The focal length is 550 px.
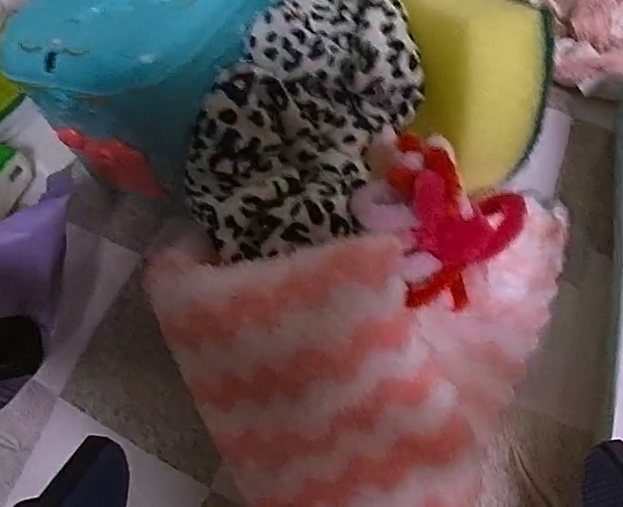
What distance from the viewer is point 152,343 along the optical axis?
183 mm

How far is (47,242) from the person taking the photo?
147 millimetres

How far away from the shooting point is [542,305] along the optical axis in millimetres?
162

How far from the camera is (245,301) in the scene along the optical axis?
4.84 inches

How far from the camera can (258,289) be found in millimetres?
122

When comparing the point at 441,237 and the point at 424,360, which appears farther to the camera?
the point at 441,237

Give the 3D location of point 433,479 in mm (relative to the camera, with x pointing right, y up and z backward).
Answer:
(28, -52, -118)

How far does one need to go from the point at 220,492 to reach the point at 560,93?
201 millimetres

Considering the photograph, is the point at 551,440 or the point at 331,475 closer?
the point at 331,475

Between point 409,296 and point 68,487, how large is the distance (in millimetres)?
99

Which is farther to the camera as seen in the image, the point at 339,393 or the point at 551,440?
the point at 551,440

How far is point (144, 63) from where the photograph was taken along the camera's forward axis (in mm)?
132

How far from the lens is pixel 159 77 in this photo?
0.135 m

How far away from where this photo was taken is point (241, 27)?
6.05 inches

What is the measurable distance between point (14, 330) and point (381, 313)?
10.6 centimetres

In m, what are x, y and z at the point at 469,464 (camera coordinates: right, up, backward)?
(0.036, -0.049, -0.118)

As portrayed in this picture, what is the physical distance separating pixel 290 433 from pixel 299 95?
9.2 cm

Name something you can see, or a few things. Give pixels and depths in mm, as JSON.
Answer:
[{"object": "scrunchie", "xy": [304, 123], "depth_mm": 159}, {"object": "striped cloth", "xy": [340, 393], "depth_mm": 118}, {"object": "pink cloth", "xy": [601, 15], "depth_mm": 190}]
